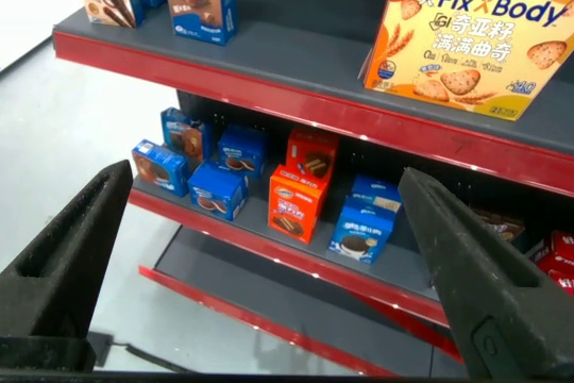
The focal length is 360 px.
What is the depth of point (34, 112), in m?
1.935
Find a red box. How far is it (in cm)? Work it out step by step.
Location: (553, 253)
Endpoints: (553, 232), (553, 269)
Apparent size = 269 - 232 = 37 px
Physical size ≈ 6.9 cm
Depth = focal length * physical size / apparent size = 360 * 6.9 / 37 = 67.1 cm
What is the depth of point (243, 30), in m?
0.550
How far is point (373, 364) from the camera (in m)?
1.027
